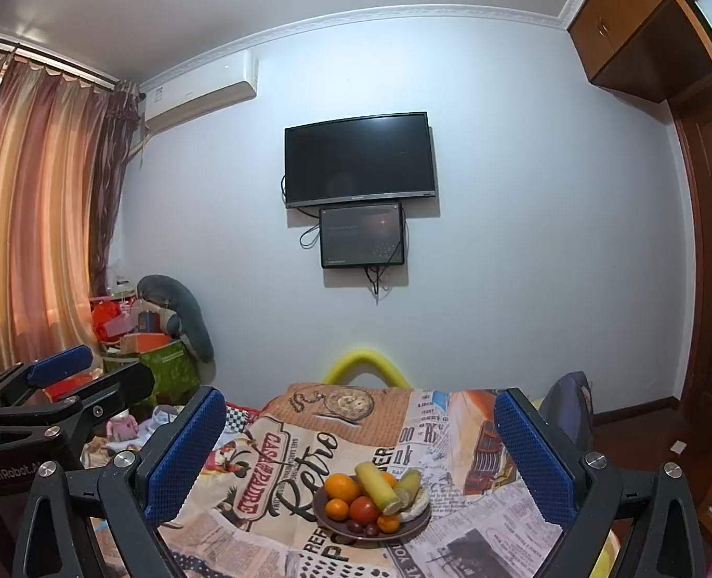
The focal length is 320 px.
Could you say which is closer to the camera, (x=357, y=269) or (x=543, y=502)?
(x=543, y=502)

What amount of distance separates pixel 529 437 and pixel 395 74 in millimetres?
1804

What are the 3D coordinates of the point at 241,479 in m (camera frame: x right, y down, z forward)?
(-0.215, 0.353, 0.496)

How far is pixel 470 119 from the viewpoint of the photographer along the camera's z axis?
1389 millimetres

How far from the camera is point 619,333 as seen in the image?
1.325 meters

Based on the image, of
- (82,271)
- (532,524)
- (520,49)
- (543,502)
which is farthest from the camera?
(82,271)

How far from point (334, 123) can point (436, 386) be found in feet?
4.607

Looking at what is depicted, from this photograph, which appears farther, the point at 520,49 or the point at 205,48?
the point at 205,48

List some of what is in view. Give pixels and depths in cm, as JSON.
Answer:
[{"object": "red tomato", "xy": [364, 510], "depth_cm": 39.6}, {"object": "yellow corn cob", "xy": [377, 487], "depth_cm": 41.2}, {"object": "newspaper-print cloth", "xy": [264, 546], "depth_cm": 34.5}, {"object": "brown plate", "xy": [420, 526], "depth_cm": 37.4}]

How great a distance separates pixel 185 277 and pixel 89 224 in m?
0.780

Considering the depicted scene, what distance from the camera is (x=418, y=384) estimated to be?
154.0 centimetres

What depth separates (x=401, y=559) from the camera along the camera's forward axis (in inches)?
12.69

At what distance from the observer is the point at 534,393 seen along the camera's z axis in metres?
1.438

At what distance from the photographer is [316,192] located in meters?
1.481

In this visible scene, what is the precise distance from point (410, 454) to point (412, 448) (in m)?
0.018

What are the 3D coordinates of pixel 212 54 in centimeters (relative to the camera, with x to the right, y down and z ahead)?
(-93.6, -155.0, 153.8)

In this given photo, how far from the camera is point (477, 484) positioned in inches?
18.56

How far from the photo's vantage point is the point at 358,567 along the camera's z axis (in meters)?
0.311
